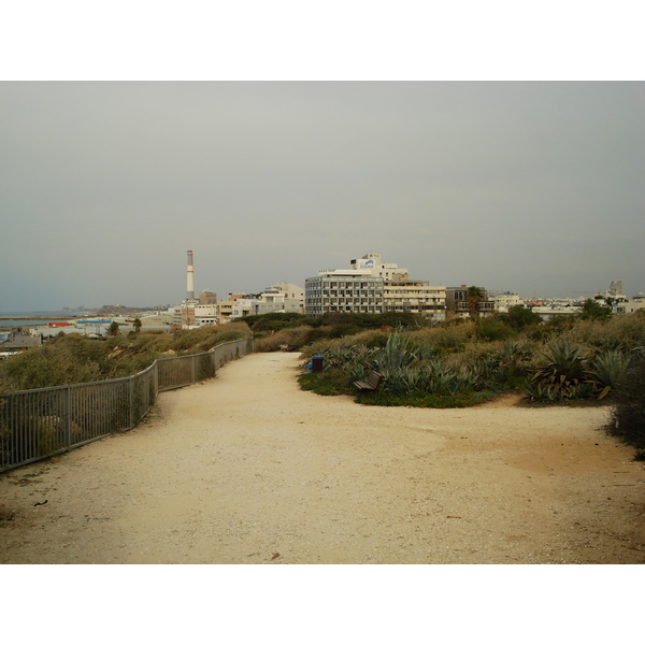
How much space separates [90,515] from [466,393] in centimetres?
893

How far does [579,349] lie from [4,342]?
2824 cm

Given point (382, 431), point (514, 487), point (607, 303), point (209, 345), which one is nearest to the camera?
point (514, 487)

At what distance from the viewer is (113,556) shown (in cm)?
430

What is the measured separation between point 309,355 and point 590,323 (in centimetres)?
1073

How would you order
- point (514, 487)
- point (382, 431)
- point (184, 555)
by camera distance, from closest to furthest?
point (184, 555)
point (514, 487)
point (382, 431)

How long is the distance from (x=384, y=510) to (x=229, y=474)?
2370 mm

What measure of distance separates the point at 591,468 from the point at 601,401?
4.71m

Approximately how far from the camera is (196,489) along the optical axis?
6.15 m

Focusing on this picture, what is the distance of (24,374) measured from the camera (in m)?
9.83

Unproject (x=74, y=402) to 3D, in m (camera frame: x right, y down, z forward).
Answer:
(-3.93, 1.27, 8.52)

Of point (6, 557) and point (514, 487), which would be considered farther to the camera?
point (514, 487)

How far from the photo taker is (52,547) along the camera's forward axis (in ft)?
14.6

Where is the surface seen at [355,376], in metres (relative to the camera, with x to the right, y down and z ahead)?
(0.89, 1.48, 14.66)

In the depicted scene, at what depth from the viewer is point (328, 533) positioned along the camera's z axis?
465 centimetres

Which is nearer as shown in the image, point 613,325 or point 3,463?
point 3,463

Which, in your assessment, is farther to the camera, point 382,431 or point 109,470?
point 382,431

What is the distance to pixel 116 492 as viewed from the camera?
6.07 m

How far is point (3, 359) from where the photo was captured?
12484mm

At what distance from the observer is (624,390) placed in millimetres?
7254

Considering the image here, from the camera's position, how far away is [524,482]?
19.6 feet

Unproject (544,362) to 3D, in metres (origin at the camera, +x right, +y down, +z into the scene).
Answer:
(4.83, 0.88, 11.70)

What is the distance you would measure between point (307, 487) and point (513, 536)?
7.98ft
